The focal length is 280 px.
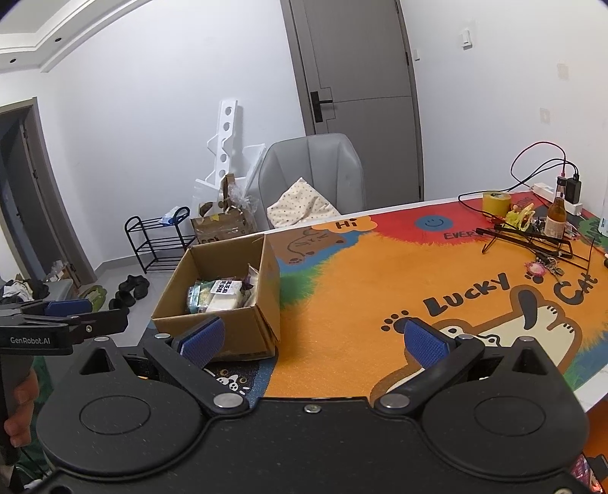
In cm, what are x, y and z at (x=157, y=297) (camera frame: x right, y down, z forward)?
(-117.3, 35.2, 191.1)

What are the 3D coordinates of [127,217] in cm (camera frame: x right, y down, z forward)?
(-171.2, -30.8, 222.4)

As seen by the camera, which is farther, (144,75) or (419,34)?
(144,75)

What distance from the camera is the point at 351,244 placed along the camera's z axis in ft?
2.036

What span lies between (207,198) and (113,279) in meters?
1.386

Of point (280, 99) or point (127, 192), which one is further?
point (127, 192)

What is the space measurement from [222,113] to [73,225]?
1.891m

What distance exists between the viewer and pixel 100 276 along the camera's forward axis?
238.0cm

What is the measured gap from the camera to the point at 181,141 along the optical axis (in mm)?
1948

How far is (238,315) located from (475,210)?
642 mm

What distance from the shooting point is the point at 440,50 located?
4.079ft

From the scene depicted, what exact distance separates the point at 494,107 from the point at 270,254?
1.207m

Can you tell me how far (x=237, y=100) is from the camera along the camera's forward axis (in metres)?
1.828

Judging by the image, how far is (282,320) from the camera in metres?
0.448

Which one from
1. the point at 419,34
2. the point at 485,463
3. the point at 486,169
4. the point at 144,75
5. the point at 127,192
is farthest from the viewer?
the point at 127,192

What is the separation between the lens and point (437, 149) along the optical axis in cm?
173.2

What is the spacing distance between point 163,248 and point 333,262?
2.256m

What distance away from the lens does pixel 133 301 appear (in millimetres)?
1870

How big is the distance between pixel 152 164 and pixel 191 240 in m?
0.737

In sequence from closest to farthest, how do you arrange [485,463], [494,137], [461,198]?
[485,463], [461,198], [494,137]

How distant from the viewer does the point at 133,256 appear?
2.414 meters

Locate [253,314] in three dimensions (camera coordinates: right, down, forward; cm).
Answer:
(-7.1, 7.7, 33.2)

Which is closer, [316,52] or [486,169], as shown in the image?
[486,169]
